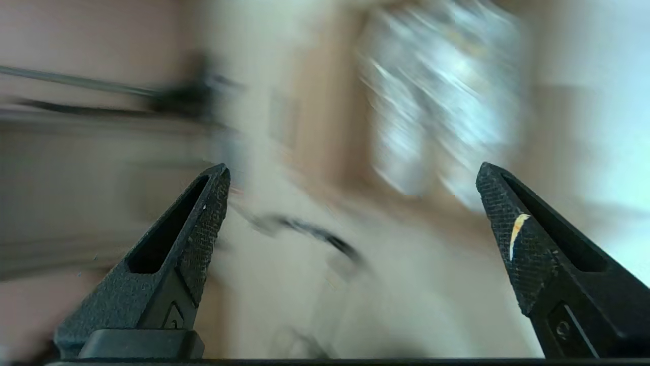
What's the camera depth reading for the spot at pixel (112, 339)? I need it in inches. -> The scene depth at the spot at pixel (112, 339) is 2.2 inches.
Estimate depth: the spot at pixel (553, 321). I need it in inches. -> The estimated depth of the spot at pixel (553, 321) from the camera is 2.9 inches.
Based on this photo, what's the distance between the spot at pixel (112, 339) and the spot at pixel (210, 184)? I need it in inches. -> The real-world distance between the spot at pixel (112, 339) and the spot at pixel (210, 184) is approximately 2.0 inches.
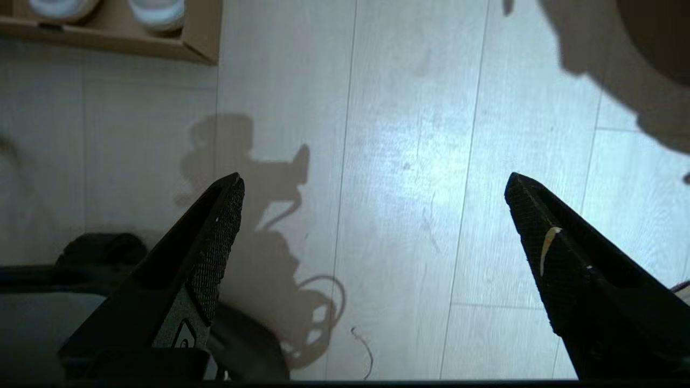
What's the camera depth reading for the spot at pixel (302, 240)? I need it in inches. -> The scene depth at the spot at pixel (302, 240) is 23.3 inches.
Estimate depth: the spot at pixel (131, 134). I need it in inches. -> The estimated depth of the spot at pixel (131, 134) from the camera is 22.0 inches.
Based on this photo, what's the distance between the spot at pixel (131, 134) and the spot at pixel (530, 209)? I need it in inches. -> The real-world distance between the spot at pixel (131, 134) and the spot at pixel (530, 209) is approximately 24.5 inches.
